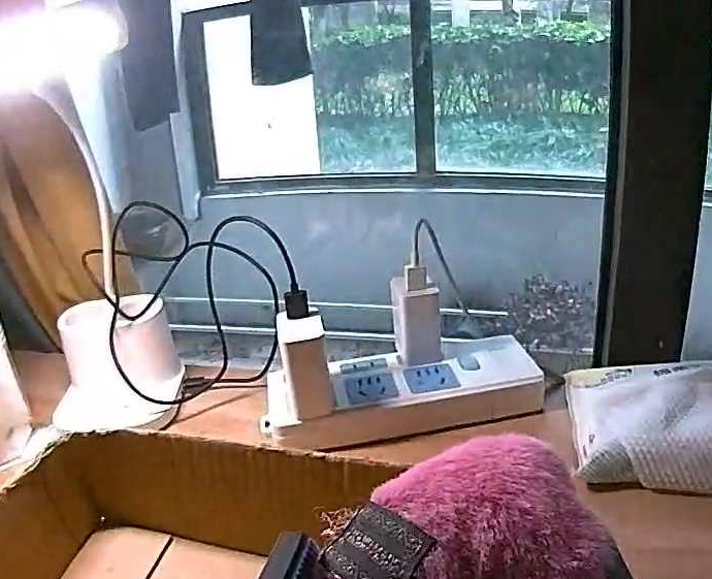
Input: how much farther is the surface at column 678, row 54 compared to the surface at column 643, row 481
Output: 71 mm
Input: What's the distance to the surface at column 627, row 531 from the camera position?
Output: 306 mm
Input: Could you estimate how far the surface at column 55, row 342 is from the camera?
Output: 575 mm
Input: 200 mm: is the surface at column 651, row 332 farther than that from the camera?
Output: yes
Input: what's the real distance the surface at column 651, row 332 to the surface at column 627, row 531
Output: 229 mm
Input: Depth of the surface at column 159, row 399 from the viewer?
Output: 466 mm
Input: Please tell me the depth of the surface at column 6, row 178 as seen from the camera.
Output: 467 mm
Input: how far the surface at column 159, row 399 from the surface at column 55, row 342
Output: 185 mm
